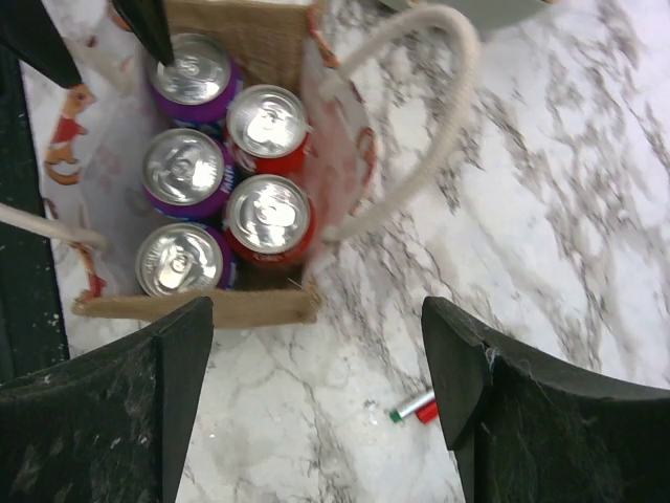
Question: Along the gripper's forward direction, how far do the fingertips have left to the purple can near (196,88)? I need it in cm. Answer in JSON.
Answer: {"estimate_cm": 18.9}

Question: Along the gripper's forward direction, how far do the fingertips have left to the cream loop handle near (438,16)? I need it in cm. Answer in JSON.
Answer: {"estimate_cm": 13.0}

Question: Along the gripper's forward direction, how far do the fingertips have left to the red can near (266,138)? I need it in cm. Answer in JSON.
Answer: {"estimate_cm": 15.9}

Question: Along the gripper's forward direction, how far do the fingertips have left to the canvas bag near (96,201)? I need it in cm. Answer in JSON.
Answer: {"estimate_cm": 12.0}

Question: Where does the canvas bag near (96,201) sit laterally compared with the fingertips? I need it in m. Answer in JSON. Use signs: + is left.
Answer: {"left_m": 0.150}

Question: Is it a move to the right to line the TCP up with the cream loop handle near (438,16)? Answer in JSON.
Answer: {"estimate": true}

